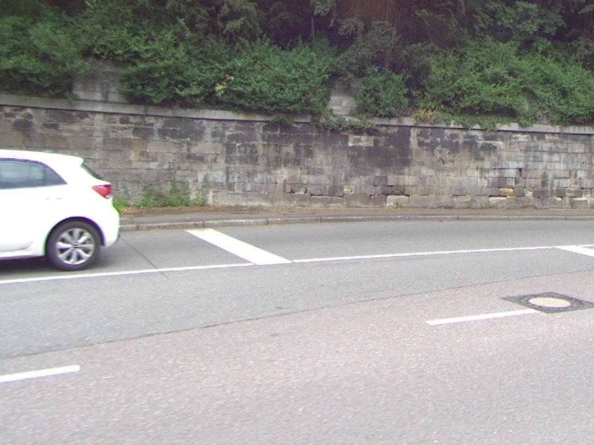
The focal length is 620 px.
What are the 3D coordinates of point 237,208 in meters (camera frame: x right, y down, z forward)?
(-1.27, -0.31, 13.70)

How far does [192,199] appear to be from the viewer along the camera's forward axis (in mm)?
14783

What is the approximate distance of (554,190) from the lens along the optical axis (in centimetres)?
1648

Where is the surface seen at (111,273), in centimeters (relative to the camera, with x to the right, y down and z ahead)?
(-227, 59, 808)

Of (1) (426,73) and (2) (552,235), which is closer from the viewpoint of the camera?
(2) (552,235)

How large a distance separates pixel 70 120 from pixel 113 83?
1177 millimetres

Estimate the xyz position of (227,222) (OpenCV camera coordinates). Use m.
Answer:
(-1.32, 0.00, 12.28)

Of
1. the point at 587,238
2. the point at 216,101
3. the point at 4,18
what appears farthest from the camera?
the point at 216,101

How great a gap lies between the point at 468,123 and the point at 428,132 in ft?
3.66

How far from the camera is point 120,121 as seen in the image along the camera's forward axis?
46.8 ft

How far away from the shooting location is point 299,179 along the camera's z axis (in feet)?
50.2

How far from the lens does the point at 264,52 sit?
1542 centimetres

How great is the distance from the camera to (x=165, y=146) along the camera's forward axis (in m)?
14.6

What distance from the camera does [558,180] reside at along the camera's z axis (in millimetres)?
16543

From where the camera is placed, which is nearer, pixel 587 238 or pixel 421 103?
pixel 587 238

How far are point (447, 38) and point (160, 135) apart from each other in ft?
28.6

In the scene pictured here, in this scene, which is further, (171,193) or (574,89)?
(574,89)

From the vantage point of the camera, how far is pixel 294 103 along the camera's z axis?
14.8m

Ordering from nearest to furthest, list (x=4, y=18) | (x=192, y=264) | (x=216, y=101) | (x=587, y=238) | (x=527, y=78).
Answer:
(x=192, y=264), (x=587, y=238), (x=4, y=18), (x=216, y=101), (x=527, y=78)

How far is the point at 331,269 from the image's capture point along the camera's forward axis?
8.28m

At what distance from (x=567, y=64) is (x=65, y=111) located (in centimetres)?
1283

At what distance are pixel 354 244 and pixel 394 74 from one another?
22.2 feet

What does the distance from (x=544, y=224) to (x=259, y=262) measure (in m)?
7.16
